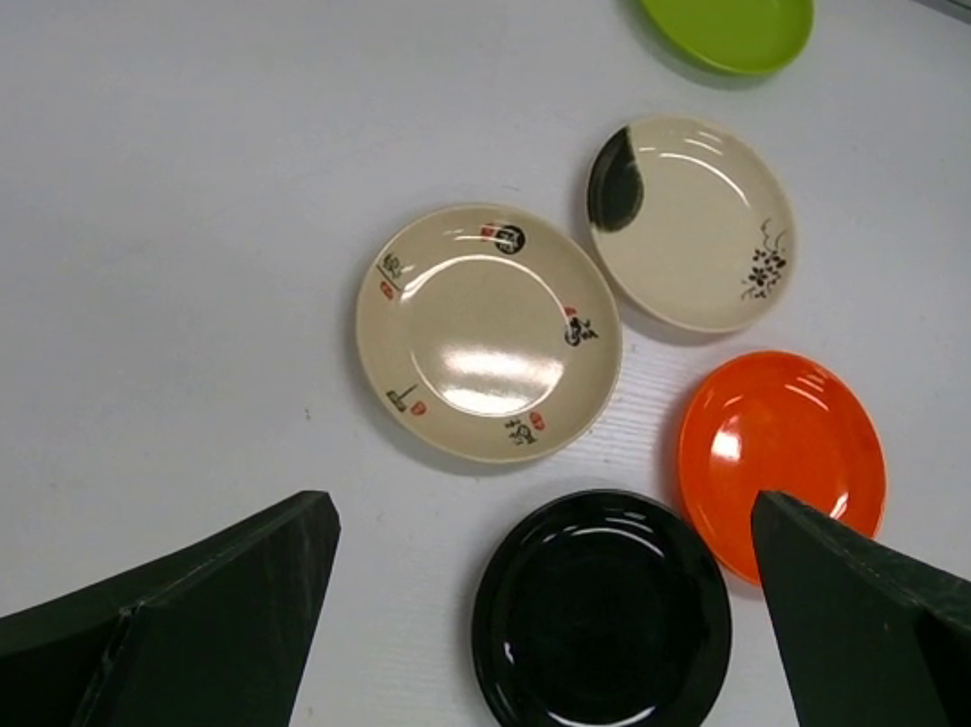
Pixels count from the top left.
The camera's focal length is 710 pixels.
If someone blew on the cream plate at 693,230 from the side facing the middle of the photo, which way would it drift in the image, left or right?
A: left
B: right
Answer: B
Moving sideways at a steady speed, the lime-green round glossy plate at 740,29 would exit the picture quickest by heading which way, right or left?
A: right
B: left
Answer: A
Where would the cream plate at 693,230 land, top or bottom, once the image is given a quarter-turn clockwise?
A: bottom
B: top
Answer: A
